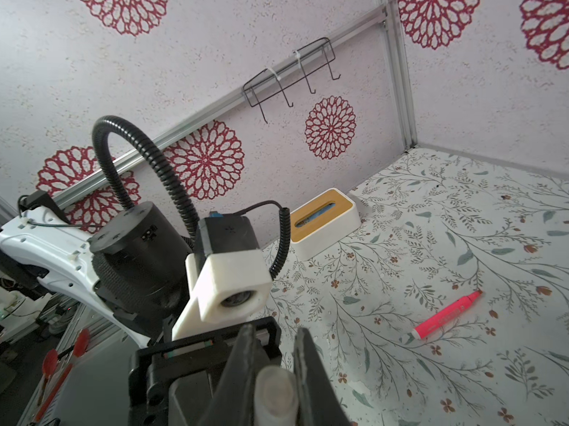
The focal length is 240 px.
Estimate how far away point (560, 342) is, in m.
0.297
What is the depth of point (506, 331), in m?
0.327
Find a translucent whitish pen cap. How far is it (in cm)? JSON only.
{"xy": [276, 402], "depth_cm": 6.0}
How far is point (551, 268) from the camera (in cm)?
35.8
